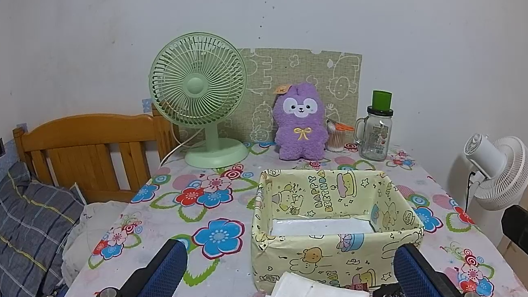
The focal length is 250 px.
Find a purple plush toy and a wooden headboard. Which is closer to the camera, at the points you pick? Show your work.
Purple plush toy: at (301, 125), depth ≈ 62.8 cm
Wooden headboard: at (85, 154), depth ≈ 70.4 cm
Comparison: 62.8 < 70.4
Closer: purple plush toy
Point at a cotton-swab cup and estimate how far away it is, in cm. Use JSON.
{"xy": [336, 139], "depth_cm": 69.2}
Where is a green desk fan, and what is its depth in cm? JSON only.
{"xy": [199, 97], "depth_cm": 48.0}
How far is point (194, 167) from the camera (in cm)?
59.6
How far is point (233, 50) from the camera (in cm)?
47.0
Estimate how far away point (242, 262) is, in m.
0.331
